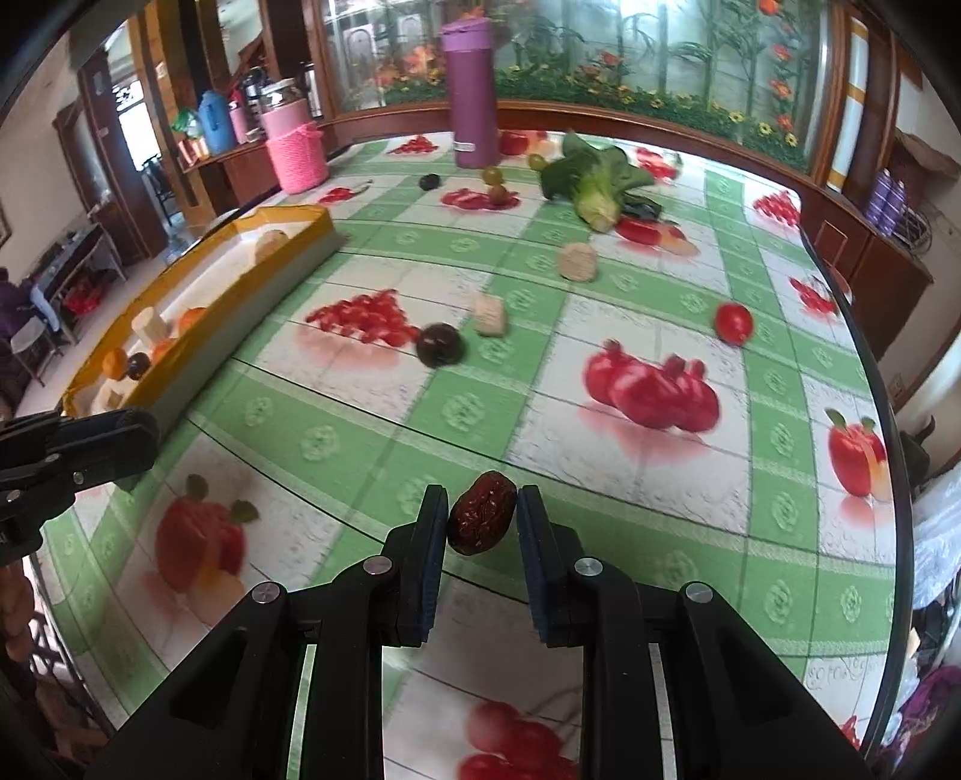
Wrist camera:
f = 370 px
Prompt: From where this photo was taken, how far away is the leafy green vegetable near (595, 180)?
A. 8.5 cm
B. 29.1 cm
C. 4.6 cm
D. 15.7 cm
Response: B

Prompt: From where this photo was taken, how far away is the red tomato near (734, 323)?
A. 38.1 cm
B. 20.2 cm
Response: B

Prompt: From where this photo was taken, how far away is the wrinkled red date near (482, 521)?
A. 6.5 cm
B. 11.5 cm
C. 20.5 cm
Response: B

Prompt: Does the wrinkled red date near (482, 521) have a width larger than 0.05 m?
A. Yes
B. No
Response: B

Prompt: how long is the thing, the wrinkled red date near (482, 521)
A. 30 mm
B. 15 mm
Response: A

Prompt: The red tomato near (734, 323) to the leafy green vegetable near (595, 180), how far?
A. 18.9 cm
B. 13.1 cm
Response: A

